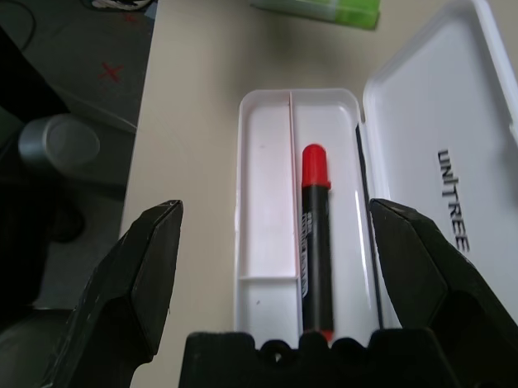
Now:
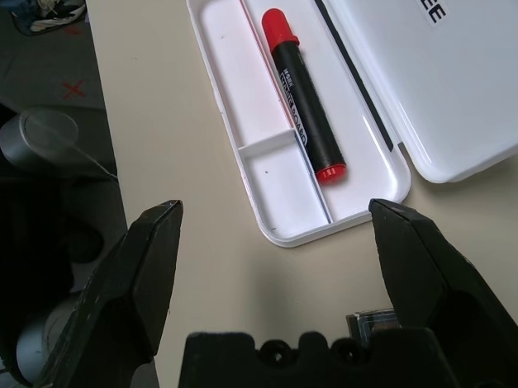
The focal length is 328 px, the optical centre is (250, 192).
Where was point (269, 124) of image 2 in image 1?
[277, 254]
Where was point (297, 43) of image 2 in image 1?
[328, 188]
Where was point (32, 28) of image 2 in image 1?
[94, 3]
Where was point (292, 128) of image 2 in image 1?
[296, 275]
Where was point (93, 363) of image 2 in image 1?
on the gripper
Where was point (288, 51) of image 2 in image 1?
[318, 196]
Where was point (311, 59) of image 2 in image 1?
[336, 201]
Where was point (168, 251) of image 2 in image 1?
on the gripper
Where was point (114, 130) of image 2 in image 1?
[130, 199]
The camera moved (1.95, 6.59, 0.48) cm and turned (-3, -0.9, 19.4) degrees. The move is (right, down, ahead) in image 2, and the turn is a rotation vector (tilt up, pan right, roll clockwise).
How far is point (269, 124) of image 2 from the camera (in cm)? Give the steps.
Same point in image 1: (277, 254)
Lens distortion: small
Corrected for the turn = (277, 254) rotated by (3, 0.9, -19.4) degrees = (298, 224)
Shift in y = 224 − 124 = 100 px
Pixels from centre = 224 − 192 = 32 px
Depth = (focal length × move down − pixels from centre × move ahead) / shift = (328 × 6.59 − 32 × 0.48) / 100 = (2161.52 − 15.36) / 100 = 2146.16 / 100 = 21.5 cm
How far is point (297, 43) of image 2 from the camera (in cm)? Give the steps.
Same point in image 1: (328, 188)
Lens distortion: small
Corrected for the turn = (328, 188) rotated by (3, 0.9, -19.4) degrees = (325, 144)
Shift in y = 144 − 43 = 101 px
Pixels from centre = 144 − 192 = -48 px
Depth = (focal length × move down − pixels from centre × move ahead) / shift = (328 × 6.59 − (-48) × 0.48) / 101 = (2161.52 − (-23.04)) / 101 = 2184.56 / 101 = 21.6 cm
